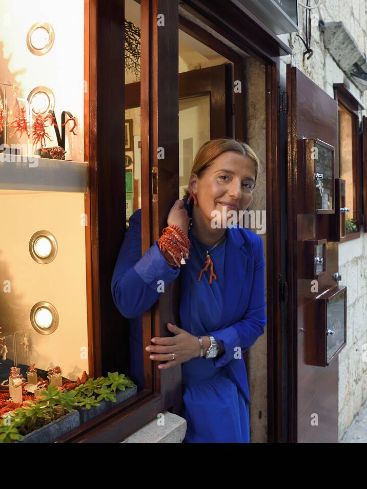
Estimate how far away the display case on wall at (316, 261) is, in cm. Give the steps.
Edge pixels: (314, 240), (314, 279)
Actual size ≈ 24.8 cm
Size in pixels = 279 - 240 = 39 px
Focal length ≈ 480 px
Distance = focal length × actual size / size in pixels = 480 × 24.8 / 39 = 305.2 cm
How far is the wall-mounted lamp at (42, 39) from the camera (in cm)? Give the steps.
Edge pixels: (40, 22), (40, 55)
Actual size ≈ 12.4 cm
Size in pixels = 55 - 22 = 33 px
Distance = focal length × actual size / size in pixels = 480 × 12.4 / 33 = 180.4 cm
